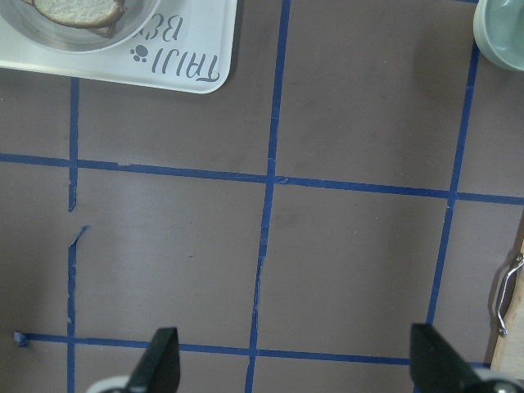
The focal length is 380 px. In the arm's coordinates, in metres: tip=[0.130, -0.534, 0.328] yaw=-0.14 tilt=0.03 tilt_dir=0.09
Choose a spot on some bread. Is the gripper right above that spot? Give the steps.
Bread: at (80, 14)
Going straight down, the gripper lands at: (265, 214)
Error right in the image ≈ -0.194 m
Error up in the image ≈ 0.233 m
Image right, in the arm's axes = (cos(yaw), sin(yaw)) = (cos(-0.14), sin(-0.14)) = (0.990, -0.140)
Image up, in the arm's axes = (-sin(yaw), cos(yaw)) = (0.140, 0.990)
Move = error right × image right + error up × image up = -0.194 × (0.990, -0.140) + 0.233 × (0.140, 0.990) = (-0.159, 0.258) m
Goal = tip + move = (0.130, -0.534) + (-0.159, 0.258) = (-0.029, -0.276) m
Length of the move = √((-0.159)² + 0.258²) = 0.303 m
Lined up (within 0.02 m)? 0.303 ≥ 0.02, so no
